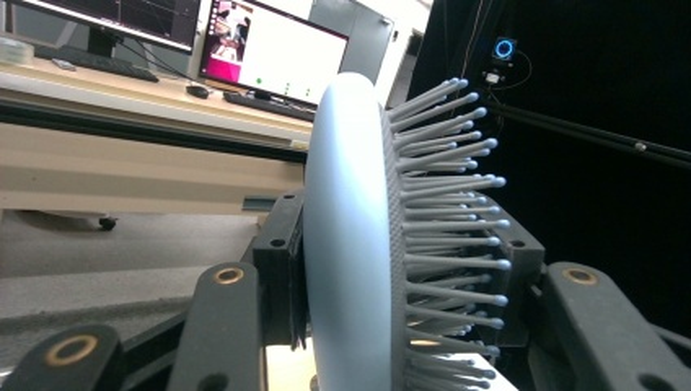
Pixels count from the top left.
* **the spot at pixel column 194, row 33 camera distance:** 1.41 m.
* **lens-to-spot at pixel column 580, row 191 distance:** 1.10 m.
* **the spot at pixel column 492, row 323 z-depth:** 0.08 m.
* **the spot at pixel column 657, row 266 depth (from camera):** 0.94 m.
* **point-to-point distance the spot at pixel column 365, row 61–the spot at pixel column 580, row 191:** 4.33 m.
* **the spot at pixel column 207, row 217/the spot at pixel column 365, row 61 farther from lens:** The spot at pixel column 365, row 61.
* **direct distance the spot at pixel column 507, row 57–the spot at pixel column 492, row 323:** 1.43 m.
